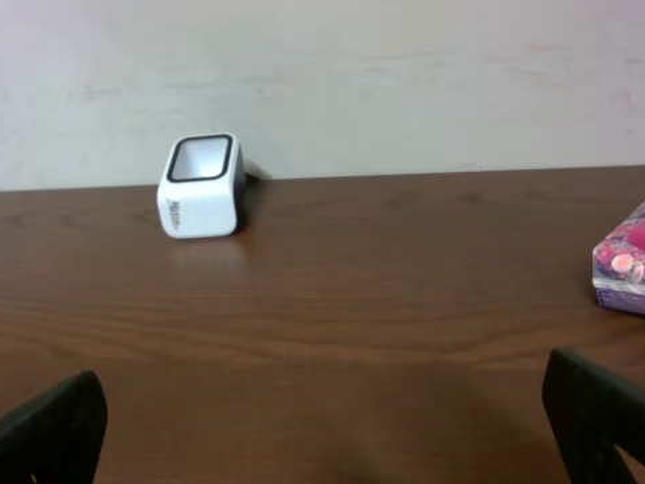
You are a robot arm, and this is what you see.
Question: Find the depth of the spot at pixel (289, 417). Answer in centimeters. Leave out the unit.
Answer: 28.9

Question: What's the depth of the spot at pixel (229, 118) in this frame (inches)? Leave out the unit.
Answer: 23.5

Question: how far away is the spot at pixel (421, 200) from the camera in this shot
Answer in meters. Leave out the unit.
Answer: 0.538

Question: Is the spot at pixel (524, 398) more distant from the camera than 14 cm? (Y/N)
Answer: Y

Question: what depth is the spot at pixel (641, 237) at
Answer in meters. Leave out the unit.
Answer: 0.326

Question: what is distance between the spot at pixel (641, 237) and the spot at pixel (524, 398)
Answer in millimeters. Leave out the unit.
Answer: 154

